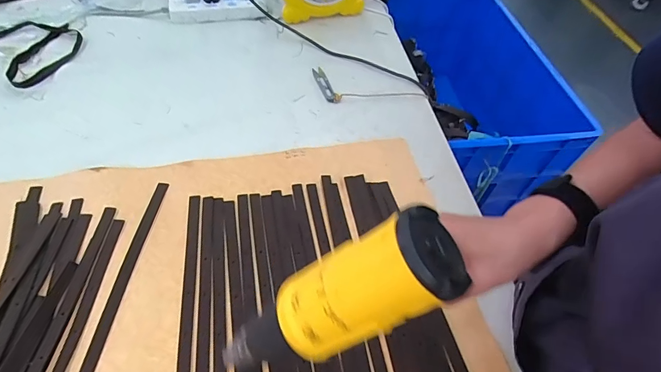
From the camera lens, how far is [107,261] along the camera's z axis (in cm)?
49.2

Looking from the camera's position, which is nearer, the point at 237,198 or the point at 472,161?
the point at 237,198

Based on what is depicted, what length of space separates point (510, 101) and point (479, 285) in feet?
4.626

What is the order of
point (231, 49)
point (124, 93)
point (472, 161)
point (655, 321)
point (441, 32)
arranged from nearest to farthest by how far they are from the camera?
point (655, 321), point (124, 93), point (231, 49), point (472, 161), point (441, 32)

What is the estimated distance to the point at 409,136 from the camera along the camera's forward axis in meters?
0.675

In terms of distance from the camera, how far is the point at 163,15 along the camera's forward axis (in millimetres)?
821

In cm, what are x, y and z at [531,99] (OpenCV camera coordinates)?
(75.8, -32.5, 146.0)

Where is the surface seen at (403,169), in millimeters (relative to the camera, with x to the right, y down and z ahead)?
(118, -26, 623)

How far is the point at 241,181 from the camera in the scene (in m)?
0.593

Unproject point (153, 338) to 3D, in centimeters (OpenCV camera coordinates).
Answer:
(-21.1, 18.1, 45.1)

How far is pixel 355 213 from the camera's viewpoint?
1.886 ft

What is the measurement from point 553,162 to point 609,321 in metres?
1.061

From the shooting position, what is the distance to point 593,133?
3.537ft

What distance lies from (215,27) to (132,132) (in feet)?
1.089

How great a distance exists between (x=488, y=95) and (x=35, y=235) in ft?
5.090

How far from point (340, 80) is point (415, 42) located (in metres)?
0.895

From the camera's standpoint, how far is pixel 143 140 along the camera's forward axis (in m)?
0.623

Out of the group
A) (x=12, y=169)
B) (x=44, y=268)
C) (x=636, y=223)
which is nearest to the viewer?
(x=636, y=223)

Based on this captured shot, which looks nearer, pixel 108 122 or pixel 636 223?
pixel 636 223

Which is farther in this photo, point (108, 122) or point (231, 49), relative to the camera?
point (231, 49)

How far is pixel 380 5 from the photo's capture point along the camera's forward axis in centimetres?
91.6

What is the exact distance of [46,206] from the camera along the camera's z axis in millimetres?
535

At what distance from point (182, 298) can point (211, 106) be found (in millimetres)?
343
